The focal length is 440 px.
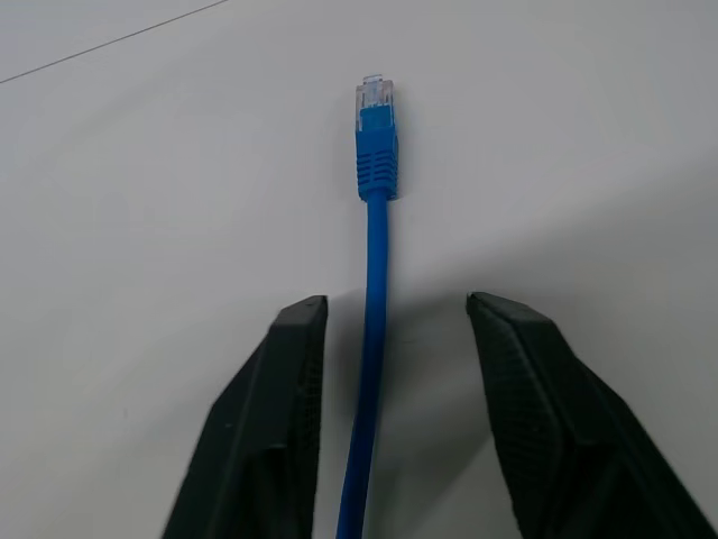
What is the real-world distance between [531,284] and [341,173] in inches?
2.32

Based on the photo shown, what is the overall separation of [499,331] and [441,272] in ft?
0.099

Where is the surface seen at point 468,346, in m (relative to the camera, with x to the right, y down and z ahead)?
(0.026, 0.017, 0.098)

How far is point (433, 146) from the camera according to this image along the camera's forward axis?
0.124m

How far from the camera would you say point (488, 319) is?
85 mm

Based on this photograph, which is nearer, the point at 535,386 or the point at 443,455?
the point at 535,386

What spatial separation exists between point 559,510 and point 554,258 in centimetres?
5.7

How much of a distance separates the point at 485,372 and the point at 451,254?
0.106 ft

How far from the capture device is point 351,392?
99 millimetres

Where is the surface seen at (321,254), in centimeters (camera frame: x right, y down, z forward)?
(-0.8, -0.4, 11.5)

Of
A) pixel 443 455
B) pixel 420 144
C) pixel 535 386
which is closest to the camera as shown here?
pixel 535 386

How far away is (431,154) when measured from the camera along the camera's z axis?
0.123m

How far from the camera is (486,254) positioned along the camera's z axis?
10.7 centimetres

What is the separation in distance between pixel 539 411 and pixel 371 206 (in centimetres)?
6.3

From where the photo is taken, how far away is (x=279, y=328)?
7.7cm

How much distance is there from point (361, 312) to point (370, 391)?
20 millimetres

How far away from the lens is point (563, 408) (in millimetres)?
61

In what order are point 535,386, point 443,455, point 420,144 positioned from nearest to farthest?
1. point 535,386
2. point 443,455
3. point 420,144

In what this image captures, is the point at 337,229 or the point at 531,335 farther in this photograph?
the point at 337,229

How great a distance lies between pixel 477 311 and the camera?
88 millimetres

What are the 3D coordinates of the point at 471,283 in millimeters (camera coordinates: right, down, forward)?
(28, 3, 104)

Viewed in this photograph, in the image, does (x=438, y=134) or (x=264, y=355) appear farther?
(x=438, y=134)

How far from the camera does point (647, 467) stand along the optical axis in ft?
0.189
